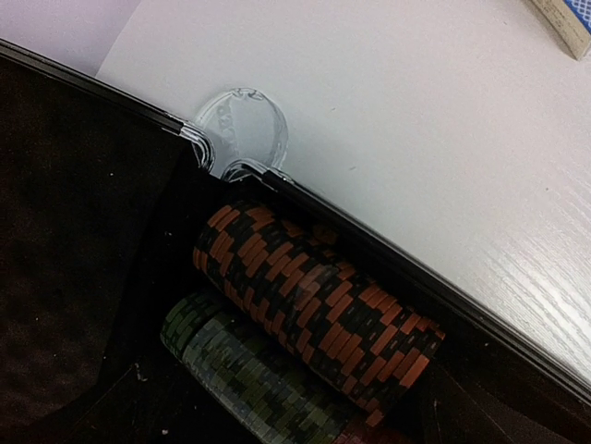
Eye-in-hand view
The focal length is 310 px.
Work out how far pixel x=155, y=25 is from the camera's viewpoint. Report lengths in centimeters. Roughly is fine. 23
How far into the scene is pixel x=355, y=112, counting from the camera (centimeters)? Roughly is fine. 14
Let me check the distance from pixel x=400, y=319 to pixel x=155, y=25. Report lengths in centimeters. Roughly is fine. 29
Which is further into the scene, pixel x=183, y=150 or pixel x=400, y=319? pixel x=183, y=150
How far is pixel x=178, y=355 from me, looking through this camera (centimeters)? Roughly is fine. 12
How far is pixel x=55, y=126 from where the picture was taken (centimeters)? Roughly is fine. 10
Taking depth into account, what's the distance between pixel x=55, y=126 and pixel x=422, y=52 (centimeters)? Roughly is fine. 17
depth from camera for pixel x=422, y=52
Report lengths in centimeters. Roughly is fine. 13
